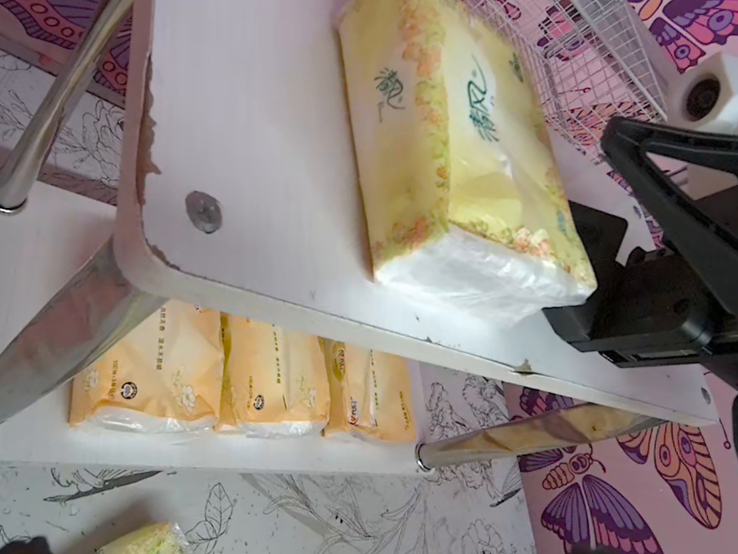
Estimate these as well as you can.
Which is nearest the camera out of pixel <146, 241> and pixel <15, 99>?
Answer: Pixel <146, 241>.
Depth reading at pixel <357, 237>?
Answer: Approximately 19.6 centimeters.
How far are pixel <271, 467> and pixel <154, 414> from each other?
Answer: Approximately 13.6 centimeters.
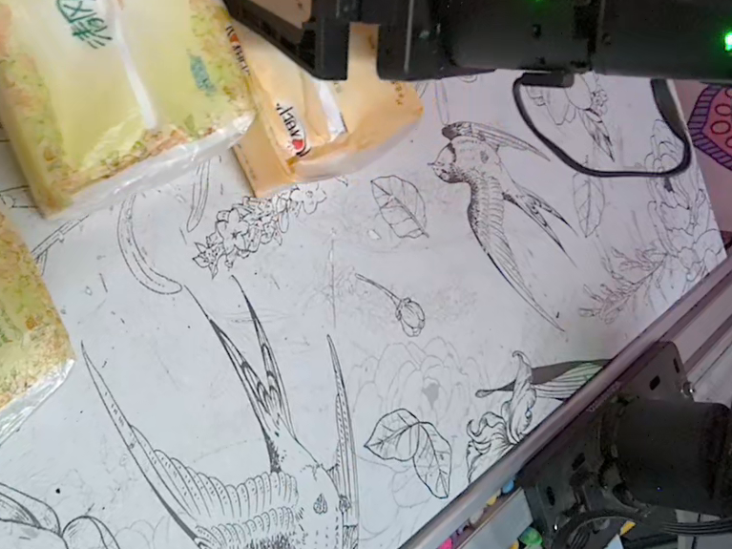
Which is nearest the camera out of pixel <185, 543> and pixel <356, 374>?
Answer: Pixel <185, 543>.
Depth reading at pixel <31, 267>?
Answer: Approximately 20.6 centimeters.
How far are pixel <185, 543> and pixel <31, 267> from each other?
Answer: Approximately 13.3 centimeters.
